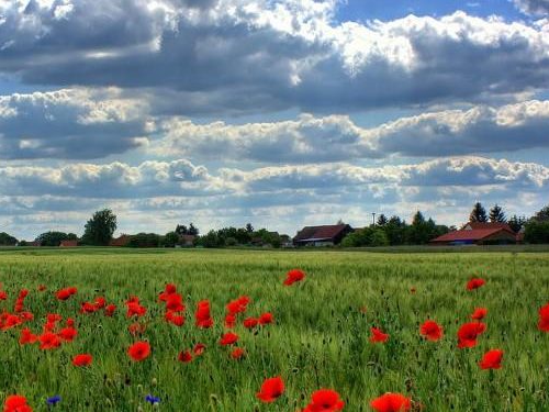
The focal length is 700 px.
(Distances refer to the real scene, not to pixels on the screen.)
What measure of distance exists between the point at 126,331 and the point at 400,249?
6186 centimetres

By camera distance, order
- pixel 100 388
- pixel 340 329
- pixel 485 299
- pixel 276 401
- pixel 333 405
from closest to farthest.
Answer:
pixel 333 405
pixel 276 401
pixel 100 388
pixel 340 329
pixel 485 299

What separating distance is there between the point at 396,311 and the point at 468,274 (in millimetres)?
6497

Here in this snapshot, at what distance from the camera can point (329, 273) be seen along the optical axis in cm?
1447

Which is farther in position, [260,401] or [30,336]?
[30,336]

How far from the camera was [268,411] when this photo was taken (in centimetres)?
320

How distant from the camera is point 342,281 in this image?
10823mm

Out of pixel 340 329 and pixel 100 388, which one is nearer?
pixel 100 388

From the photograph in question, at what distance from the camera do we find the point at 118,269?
16.0 m

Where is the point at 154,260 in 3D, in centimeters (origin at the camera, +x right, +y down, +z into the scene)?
(-399, 183, 2340)

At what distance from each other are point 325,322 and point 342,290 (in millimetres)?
2373

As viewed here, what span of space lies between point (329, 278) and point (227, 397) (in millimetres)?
8318

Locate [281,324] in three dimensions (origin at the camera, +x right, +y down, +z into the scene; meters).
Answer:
(0.07, 1.07, 6.32)

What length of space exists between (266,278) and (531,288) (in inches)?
187

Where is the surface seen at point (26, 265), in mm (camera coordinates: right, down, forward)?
(-7101, 1704, 20381)

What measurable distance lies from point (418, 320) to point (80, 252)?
60.8 meters

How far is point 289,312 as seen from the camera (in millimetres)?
7172

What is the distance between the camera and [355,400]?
3491mm

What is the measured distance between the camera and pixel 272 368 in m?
4.41

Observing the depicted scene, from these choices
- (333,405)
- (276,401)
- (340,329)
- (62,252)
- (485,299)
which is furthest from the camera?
(62,252)

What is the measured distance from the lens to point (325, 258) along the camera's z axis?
23.6 metres

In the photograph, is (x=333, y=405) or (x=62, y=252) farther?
(x=62, y=252)

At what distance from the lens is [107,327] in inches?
241
